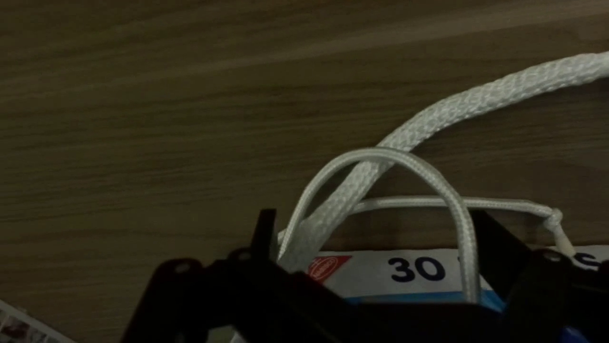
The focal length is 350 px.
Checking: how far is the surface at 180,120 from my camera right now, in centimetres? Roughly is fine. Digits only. 19
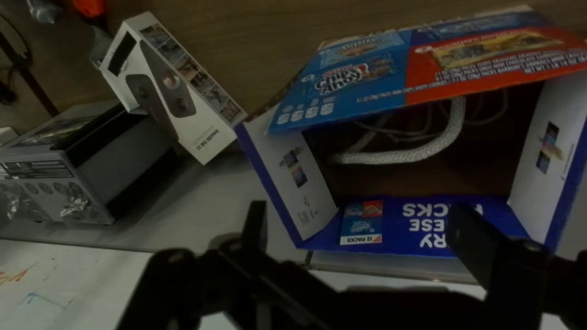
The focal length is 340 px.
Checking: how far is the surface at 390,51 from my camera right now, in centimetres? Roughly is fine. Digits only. 33
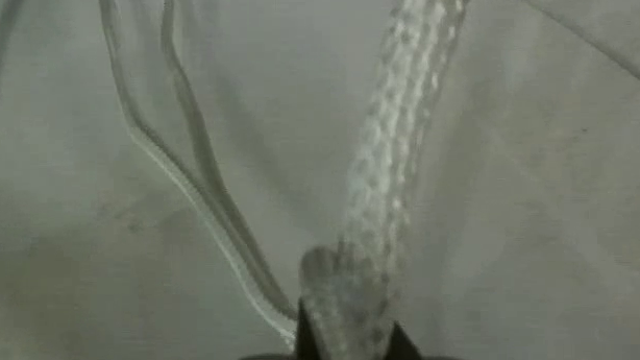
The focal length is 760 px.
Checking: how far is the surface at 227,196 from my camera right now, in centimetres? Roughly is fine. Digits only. 28
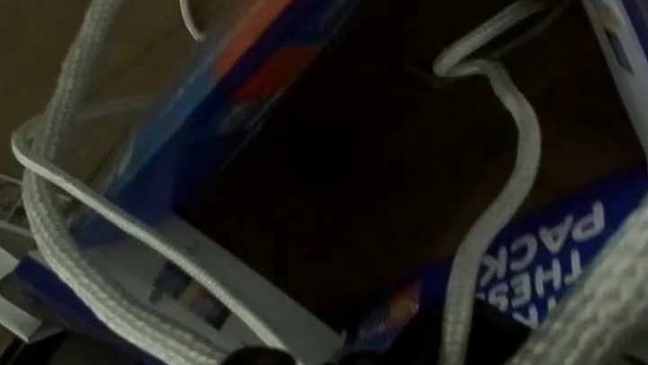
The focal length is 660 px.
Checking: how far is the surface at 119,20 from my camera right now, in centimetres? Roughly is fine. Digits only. 48
